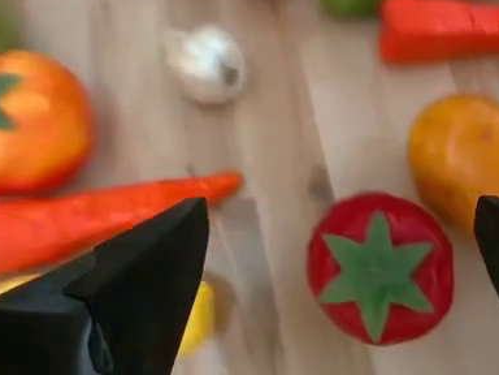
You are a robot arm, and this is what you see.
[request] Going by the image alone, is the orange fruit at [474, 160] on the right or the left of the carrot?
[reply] right
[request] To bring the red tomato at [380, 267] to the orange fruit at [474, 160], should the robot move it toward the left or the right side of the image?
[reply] right
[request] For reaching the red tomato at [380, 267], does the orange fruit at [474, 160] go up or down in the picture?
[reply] down
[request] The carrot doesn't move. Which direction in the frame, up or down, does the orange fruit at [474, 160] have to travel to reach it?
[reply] down
